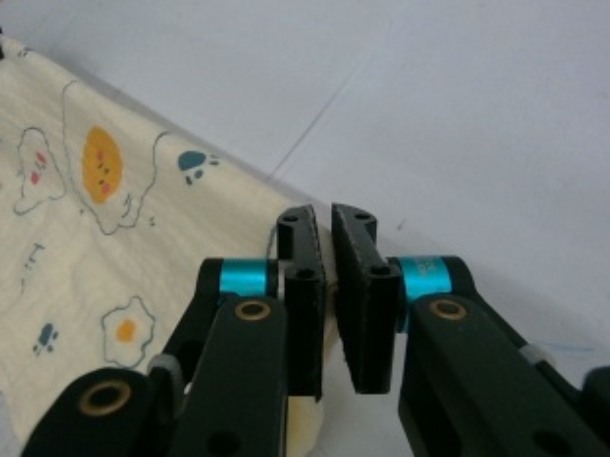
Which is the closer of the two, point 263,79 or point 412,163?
point 412,163

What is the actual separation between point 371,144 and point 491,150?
0.137 ft

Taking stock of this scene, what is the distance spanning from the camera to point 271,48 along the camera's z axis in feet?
0.705

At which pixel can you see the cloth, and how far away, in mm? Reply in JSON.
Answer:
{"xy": [89, 236], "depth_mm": 207}

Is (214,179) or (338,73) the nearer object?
(214,179)

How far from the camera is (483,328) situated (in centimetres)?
6.5

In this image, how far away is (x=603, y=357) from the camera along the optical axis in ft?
0.361

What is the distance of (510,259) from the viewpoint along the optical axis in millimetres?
128

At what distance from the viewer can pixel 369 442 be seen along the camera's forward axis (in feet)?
0.397

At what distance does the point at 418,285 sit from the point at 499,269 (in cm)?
6.0

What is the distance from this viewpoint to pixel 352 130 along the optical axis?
17.2 cm

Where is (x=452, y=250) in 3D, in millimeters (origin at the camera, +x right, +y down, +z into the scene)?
(46, 7, 136)

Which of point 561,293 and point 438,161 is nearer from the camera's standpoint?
point 561,293

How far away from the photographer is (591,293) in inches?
4.61

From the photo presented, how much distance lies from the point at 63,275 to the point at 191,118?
101mm

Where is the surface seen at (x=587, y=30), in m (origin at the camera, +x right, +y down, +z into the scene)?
(0.096, -0.068, 0.150)

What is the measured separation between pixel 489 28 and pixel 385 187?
2.99 inches

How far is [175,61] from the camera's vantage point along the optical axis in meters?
0.245
